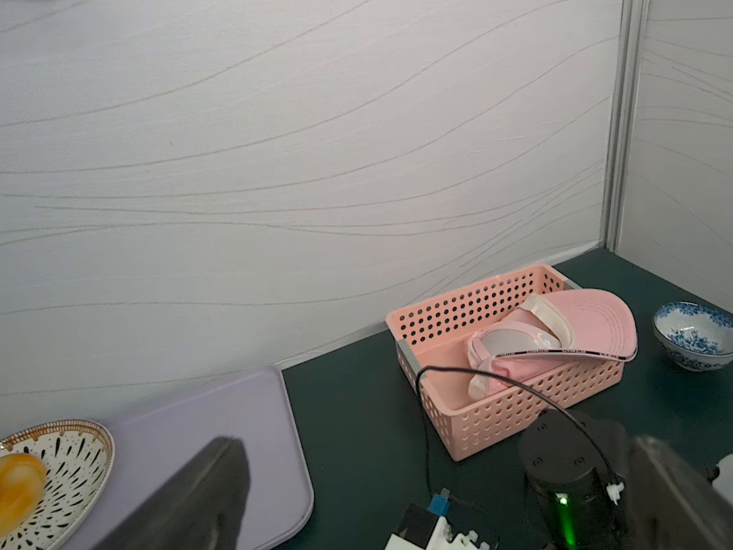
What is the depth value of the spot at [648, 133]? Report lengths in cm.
around 75.0 cm

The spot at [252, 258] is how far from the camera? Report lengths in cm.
around 65.3 cm

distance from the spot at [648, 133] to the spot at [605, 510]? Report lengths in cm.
around 75.9 cm

